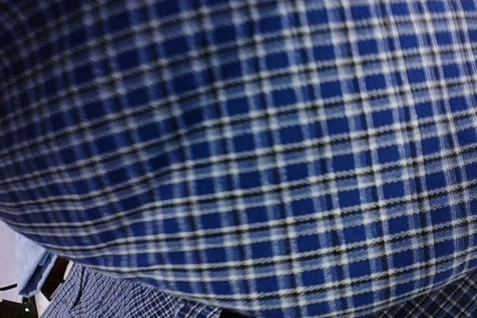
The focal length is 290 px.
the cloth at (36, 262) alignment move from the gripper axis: Left 0.273 metres, then down 0.181 metres
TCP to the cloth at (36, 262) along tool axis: 0.095 metres
